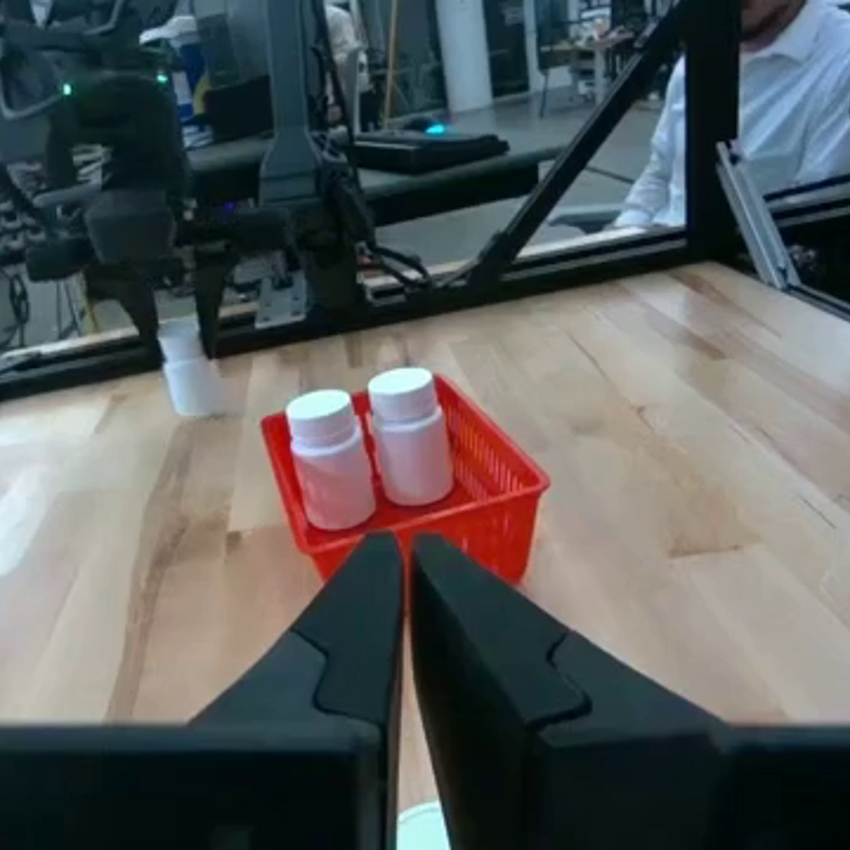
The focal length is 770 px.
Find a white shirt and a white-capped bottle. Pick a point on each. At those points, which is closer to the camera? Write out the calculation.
White shirt: at (803, 142), depth: about 90.0 cm
White-capped bottle: at (409, 426), depth: about 40.6 cm
Comparison: 40.6 < 90.0
Answer: white-capped bottle
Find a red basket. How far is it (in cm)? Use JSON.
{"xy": [482, 515], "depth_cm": 34.0}
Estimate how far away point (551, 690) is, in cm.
6.3
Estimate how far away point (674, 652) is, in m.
0.31
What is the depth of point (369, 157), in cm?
115.6
